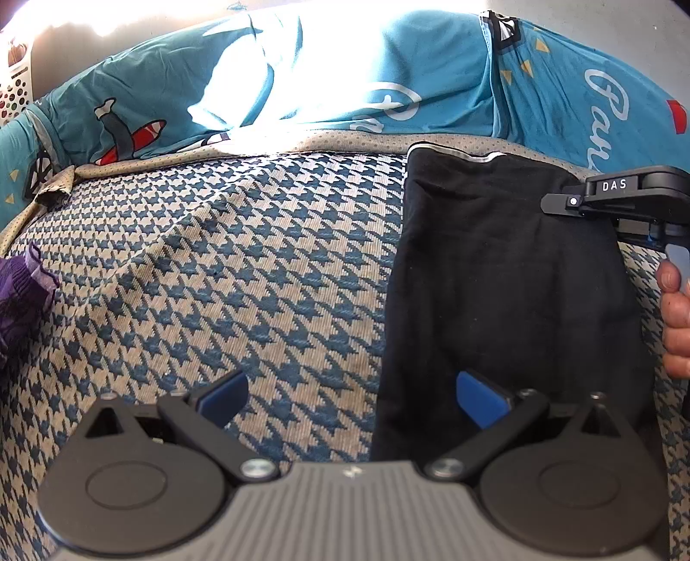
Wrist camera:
Is the spot at (163, 510) further back in the scene than the spot at (222, 58)?
Options: Yes | No
No
Can you tell how far the black garment at (509, 281) is from the camera?
Options: 18.5 cm | 28.8 cm | 11.9 cm
18.5 cm
I'd like to know which is nearer the camera: the houndstooth bed cover at (242, 276) or the spot at (479, 46).
Options: the houndstooth bed cover at (242, 276) | the spot at (479, 46)
the houndstooth bed cover at (242, 276)
Seen from the camera, which is farther off, the spot at (374, 435) or the spot at (108, 323)?
Options: the spot at (108, 323) | the spot at (374, 435)
the spot at (108, 323)
Range to the spot at (291, 238)?
Options: 23.5 cm | 16.0 cm
23.5 cm
Length of the straight line joining the black garment at (509, 281) and the houndstooth bed cover at (242, 276)?
Options: 37.1 cm | 17.8 cm
17.8 cm
